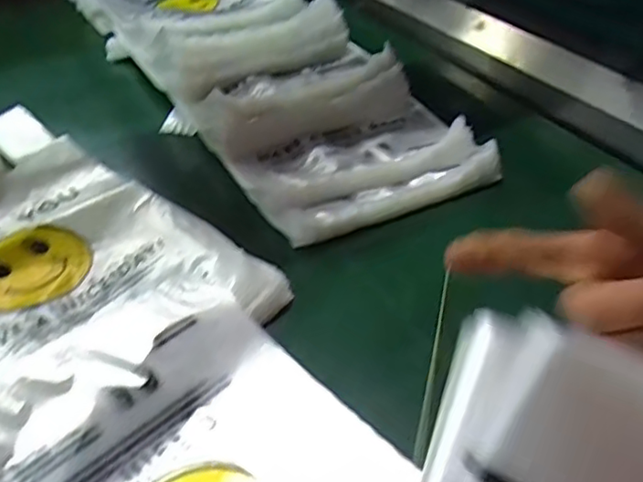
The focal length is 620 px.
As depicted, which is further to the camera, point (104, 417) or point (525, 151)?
point (525, 151)

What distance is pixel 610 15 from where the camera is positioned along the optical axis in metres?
0.753

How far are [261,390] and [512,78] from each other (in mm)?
640

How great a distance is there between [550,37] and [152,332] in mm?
678

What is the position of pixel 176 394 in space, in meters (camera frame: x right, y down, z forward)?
(-0.119, 0.127, 0.510)

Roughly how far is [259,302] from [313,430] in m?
0.130

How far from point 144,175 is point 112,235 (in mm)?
248

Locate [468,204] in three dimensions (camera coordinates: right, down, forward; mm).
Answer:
(174, -43, 731)

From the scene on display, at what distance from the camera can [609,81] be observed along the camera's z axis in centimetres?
79.8

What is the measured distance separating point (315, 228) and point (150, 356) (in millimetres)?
230

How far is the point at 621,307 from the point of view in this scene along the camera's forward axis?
258 millimetres

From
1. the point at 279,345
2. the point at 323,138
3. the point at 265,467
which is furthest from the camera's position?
the point at 323,138

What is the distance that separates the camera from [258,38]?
2.710 ft

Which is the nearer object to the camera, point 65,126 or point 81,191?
point 81,191

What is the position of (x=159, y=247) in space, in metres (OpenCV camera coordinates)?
(-0.171, 0.007, 0.651)

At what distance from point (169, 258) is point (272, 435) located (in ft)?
0.751

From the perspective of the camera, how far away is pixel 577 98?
0.829 m

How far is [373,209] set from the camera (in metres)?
0.698

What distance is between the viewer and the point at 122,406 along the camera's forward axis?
489 millimetres

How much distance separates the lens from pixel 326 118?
804 millimetres

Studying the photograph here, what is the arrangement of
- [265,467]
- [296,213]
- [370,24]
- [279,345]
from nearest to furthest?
[265,467], [279,345], [296,213], [370,24]

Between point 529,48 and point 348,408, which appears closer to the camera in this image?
point 348,408

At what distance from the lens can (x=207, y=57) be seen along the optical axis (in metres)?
0.836
